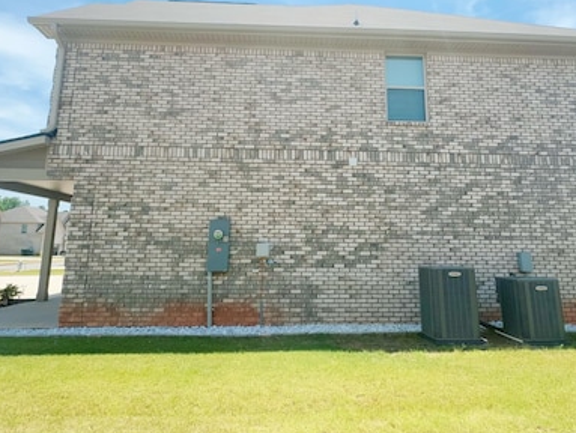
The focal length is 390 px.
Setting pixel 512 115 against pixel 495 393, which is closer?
pixel 495 393

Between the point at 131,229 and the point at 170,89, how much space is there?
2.87 metres

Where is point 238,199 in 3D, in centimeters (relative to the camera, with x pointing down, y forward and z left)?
(-39, 758, 95)

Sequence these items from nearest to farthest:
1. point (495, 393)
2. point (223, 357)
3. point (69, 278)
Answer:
point (495, 393) → point (223, 357) → point (69, 278)

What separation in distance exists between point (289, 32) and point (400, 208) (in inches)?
165

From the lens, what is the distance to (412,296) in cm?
759

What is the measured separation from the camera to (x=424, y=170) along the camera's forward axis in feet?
25.5

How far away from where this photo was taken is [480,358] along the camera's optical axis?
562 centimetres

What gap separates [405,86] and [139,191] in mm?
5854

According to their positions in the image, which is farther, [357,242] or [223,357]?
[357,242]

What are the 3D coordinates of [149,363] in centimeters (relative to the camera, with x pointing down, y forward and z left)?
(187, 538, 180)

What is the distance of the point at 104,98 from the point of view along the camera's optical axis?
7670 millimetres

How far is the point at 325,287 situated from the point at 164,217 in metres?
3.33

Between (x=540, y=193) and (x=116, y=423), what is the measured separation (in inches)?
320

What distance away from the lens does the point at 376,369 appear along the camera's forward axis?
16.7ft

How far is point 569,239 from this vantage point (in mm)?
7770

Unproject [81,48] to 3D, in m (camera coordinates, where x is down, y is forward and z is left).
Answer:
(-3.46, 7.71, 4.20)

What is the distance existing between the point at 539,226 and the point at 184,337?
702 cm

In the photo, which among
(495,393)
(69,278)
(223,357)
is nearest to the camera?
(495,393)

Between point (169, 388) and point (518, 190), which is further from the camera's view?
point (518, 190)

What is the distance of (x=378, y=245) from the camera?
7.60m

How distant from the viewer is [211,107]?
771 cm

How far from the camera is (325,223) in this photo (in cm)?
761
